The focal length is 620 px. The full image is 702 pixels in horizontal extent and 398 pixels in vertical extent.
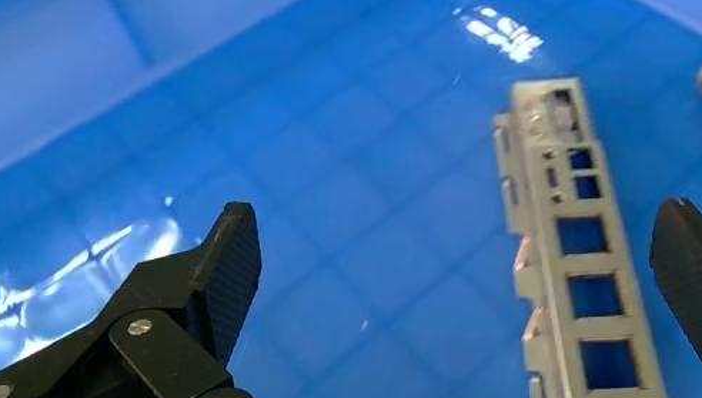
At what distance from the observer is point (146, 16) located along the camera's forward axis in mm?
274

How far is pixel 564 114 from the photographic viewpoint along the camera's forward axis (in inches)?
8.58

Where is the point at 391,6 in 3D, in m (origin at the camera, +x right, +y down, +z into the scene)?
(0.020, -0.093, 0.299)

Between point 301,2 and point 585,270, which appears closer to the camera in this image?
point 585,270

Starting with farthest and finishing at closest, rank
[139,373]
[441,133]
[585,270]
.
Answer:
[441,133] > [585,270] > [139,373]

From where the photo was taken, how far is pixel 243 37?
0.990 ft

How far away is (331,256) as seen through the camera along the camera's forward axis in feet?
0.748

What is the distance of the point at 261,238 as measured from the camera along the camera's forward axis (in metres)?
0.237

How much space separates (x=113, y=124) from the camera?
28.2cm

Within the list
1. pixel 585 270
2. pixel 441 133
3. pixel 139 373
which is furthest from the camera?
pixel 441 133

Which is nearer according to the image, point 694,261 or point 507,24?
point 694,261

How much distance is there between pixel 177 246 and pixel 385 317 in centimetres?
8.5

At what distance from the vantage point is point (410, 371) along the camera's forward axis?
0.656 ft

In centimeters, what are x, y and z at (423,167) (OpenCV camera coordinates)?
(2.9, -1.2, 24.3)

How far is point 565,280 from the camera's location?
18.1cm

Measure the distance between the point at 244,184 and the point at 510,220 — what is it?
105 millimetres

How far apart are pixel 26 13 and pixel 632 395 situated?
24.7 centimetres

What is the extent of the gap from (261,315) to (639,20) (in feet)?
0.685

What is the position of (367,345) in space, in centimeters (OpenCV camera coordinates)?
(0.6, 4.9, 20.7)

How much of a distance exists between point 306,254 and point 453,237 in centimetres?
5.4

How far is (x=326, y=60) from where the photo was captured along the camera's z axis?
0.284 m

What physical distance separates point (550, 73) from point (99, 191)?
19.4cm

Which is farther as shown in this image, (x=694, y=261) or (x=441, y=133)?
(x=441, y=133)
